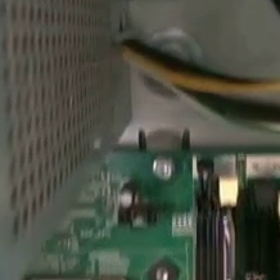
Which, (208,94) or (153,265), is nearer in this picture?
(208,94)

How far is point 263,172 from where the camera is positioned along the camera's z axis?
0.626 feet

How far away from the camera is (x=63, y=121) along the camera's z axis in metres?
0.102

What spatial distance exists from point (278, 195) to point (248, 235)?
1.8 centimetres

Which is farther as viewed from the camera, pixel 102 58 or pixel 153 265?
pixel 153 265

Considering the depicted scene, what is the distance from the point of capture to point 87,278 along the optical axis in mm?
207

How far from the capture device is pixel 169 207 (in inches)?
7.86

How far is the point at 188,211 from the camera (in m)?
0.199

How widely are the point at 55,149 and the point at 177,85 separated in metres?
0.090

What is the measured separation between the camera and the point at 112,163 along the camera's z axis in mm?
198

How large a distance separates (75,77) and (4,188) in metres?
0.046

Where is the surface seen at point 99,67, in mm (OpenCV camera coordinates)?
(-11, -20, 140)

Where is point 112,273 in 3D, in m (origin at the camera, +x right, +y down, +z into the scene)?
(-0.010, 0.052, 0.207)

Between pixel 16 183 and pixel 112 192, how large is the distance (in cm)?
12.8

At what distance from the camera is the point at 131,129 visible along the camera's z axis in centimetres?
20.4

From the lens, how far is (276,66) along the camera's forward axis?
19.5 cm
